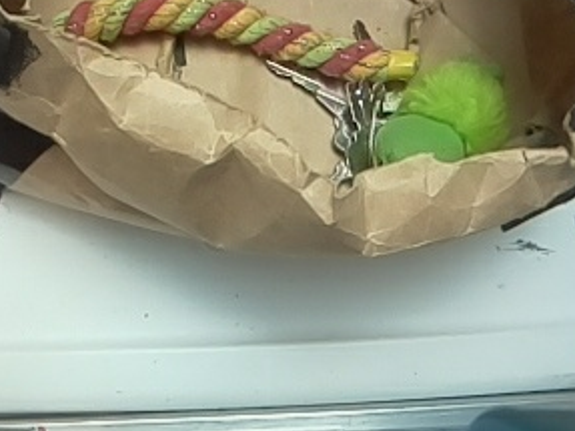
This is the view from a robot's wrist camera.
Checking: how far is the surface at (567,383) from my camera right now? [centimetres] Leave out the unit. 31.8
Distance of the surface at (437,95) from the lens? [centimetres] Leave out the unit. 29.0
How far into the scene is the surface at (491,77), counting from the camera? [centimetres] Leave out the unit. 29.5
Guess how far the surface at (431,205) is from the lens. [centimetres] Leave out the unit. 20.4
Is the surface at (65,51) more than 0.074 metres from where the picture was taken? yes
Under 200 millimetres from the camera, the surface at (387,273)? no
